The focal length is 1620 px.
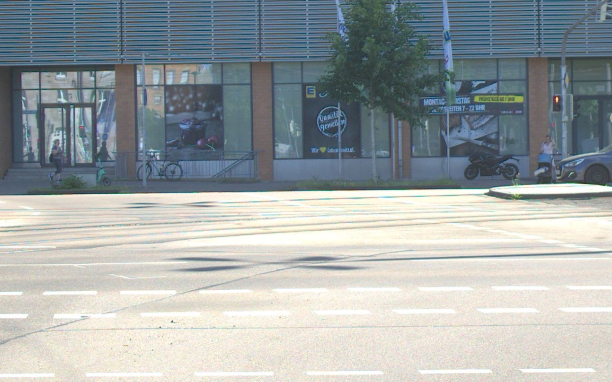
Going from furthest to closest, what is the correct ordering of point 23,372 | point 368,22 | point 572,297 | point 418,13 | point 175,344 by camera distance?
1. point 368,22
2. point 418,13
3. point 572,297
4. point 175,344
5. point 23,372

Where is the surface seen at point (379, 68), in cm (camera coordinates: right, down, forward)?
(242, -402, 5345)

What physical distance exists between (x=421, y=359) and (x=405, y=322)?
1.88m

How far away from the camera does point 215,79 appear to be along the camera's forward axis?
6336cm

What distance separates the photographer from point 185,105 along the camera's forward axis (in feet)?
208

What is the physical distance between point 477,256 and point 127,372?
30.3ft

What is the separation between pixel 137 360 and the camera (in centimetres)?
1084

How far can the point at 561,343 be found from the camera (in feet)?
38.3

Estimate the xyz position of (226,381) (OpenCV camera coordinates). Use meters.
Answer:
(-0.49, 1.18, 10.10)

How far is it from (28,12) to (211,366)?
54.3 metres

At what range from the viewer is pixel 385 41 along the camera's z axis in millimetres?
52761

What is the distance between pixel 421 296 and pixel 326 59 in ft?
160

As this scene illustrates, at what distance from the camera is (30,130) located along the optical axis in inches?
2596

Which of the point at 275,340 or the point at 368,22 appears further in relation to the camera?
the point at 368,22

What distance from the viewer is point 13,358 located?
35.7ft

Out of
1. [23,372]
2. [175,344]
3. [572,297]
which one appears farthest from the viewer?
[572,297]

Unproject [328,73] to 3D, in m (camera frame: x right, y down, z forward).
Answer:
(0.88, -4.58, 63.11)

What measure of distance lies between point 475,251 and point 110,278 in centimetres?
559

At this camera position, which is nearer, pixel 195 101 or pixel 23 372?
pixel 23 372

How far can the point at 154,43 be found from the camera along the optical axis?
62834mm

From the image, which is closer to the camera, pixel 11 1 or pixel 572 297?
pixel 572 297

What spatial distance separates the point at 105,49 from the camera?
6303 centimetres

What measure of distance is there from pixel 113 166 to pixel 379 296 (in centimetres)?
5070
